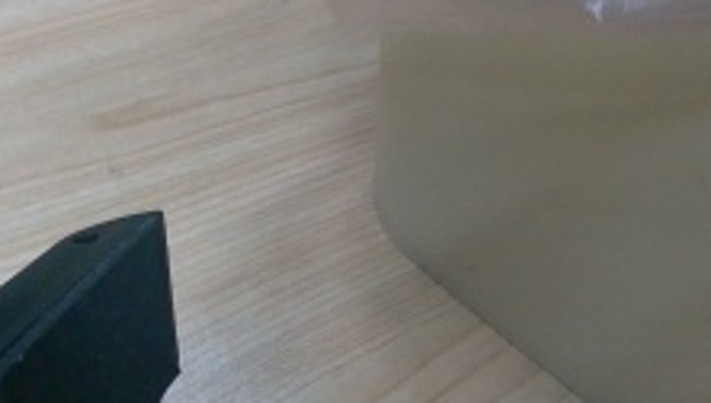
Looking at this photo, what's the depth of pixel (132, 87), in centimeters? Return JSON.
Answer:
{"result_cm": 19.8}
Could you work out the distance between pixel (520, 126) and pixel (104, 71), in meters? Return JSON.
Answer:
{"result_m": 0.135}
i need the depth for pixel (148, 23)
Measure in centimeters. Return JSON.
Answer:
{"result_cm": 21.5}
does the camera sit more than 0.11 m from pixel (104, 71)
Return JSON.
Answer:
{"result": true}
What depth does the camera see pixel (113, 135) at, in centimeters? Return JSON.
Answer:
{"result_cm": 18.6}
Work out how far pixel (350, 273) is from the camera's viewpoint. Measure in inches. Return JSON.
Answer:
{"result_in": 6.5}
